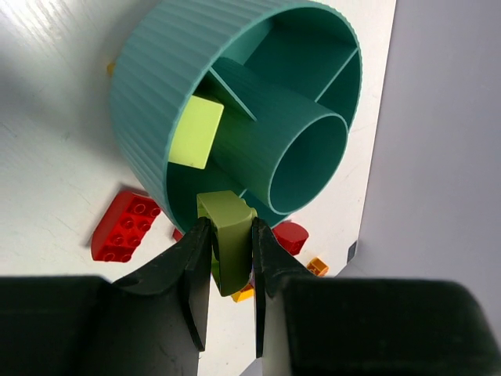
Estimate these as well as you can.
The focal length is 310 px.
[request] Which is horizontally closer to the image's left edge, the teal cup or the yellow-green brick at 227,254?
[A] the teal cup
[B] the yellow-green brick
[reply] A
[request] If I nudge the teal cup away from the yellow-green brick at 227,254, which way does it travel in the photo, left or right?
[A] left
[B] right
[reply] A
